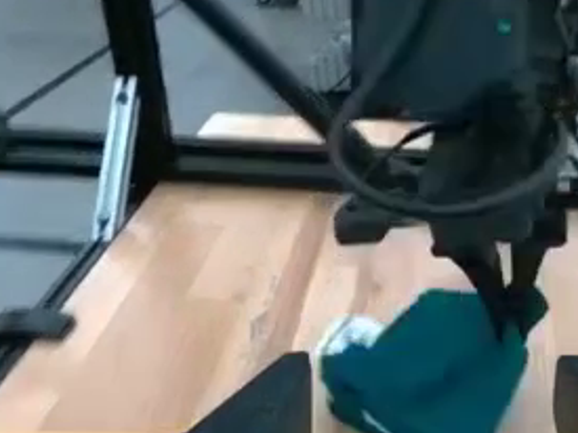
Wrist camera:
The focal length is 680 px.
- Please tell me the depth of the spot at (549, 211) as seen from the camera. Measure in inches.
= 14.0
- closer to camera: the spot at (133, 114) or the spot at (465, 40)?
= spot at (465, 40)
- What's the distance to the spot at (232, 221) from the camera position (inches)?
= 25.6
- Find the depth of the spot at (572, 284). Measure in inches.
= 20.9
